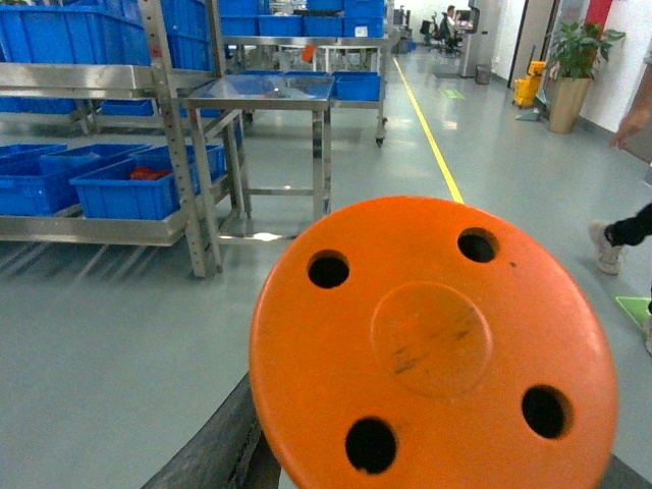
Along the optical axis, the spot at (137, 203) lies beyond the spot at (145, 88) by 21.4 cm.
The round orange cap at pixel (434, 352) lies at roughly 7.6 cm from the camera.
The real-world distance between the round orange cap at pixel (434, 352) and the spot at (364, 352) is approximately 1.3 cm.
